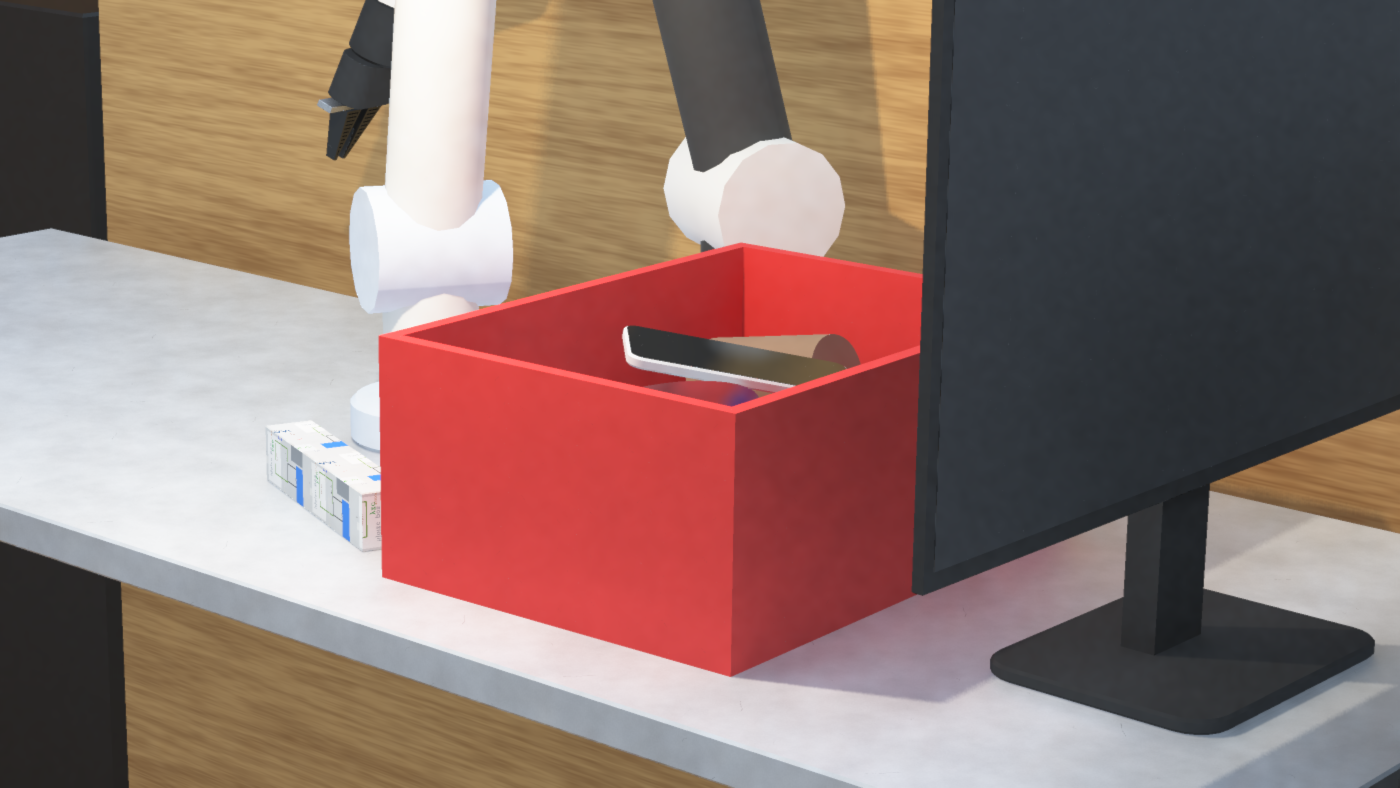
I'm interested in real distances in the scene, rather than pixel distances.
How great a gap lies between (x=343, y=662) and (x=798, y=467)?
4.283ft

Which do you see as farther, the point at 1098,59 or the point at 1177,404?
the point at 1177,404

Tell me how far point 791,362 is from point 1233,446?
0.334 metres

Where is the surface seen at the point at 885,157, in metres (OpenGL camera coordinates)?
(0.156, 0.199, -2.471)

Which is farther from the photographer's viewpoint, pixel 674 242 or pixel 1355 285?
pixel 674 242

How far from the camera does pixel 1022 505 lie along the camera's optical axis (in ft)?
5.506

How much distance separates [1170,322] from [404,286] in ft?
2.322

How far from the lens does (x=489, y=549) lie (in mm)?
1932

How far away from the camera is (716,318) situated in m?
2.235

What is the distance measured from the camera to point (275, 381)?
98.44 inches

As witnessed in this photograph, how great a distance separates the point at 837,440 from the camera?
73.72 inches

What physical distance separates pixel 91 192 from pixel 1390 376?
71.28 inches

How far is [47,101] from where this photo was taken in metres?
3.378

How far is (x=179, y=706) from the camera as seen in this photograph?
3.248 metres

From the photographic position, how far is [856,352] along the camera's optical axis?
2.200m

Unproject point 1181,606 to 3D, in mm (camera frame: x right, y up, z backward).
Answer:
(305, -135, -1858)

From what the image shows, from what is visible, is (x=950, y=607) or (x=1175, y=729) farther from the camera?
(x=950, y=607)
